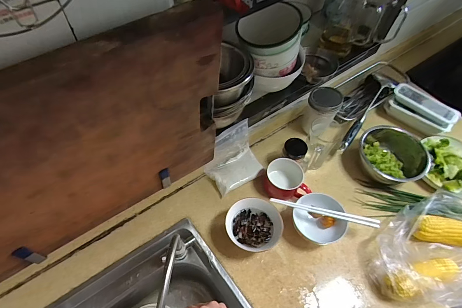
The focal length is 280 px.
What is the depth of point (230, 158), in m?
0.654
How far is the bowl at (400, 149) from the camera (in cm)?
73.3
